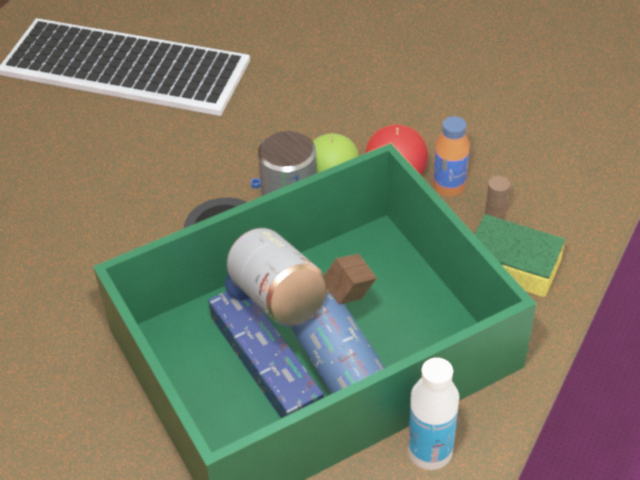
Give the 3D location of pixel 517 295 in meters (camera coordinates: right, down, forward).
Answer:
(0.218, 0.061, 1.231)

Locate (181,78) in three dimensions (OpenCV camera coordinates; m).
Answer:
(-0.205, -0.239, 1.654)

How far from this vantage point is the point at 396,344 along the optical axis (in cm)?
133.4

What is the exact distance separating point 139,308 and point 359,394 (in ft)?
1.08

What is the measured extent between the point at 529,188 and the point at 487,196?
0.09 metres

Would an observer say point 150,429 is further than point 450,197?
No

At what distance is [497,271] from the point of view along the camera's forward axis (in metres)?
1.25

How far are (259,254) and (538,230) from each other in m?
0.38

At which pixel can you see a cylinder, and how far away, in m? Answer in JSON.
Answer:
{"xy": [497, 197], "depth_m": 1.427}

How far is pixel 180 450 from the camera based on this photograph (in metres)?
1.22

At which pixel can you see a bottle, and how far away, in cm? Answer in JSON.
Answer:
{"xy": [451, 157], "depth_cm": 144.9}

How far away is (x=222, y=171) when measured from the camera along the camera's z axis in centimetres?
154.3

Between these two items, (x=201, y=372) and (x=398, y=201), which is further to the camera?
(x=398, y=201)

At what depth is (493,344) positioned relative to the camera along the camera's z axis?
1.23m

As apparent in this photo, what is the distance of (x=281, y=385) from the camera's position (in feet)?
4.11

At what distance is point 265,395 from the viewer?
1286mm

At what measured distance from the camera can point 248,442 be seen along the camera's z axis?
111.3cm

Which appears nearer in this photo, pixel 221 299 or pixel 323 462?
pixel 323 462

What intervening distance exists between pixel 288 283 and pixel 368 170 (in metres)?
0.26
